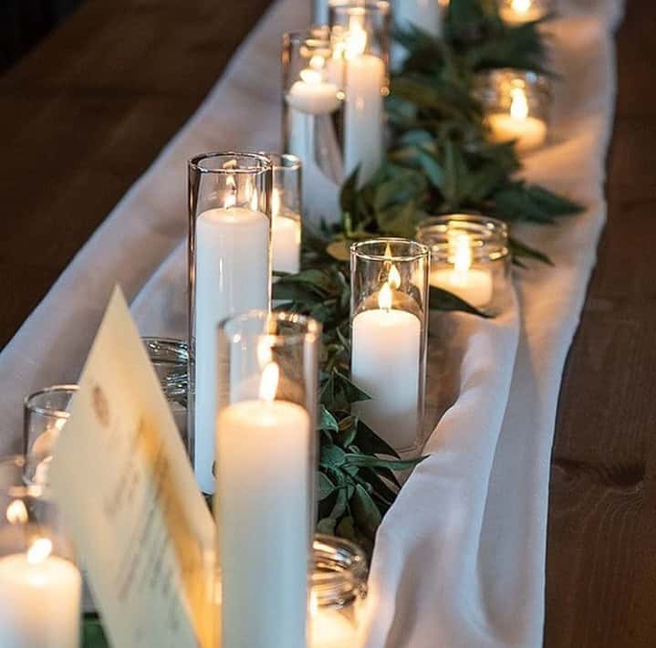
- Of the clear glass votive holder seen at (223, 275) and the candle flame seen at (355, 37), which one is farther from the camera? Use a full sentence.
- Of the candle flame seen at (355, 37) and the clear glass votive holder seen at (223, 275), the more distant from the viewpoint is the candle flame.
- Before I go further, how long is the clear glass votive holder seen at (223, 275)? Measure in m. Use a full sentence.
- Measured along its longest side, the clear glass votive holder seen at (223, 275) is about 0.234 m.
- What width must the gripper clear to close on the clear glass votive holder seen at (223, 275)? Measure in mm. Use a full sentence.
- Side to side, the width of the clear glass votive holder seen at (223, 275) is about 56 mm.
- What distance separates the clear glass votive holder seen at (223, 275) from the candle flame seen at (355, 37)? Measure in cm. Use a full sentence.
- The distance of the clear glass votive holder seen at (223, 275) from the candle flame seen at (355, 37) is about 69.7 cm.
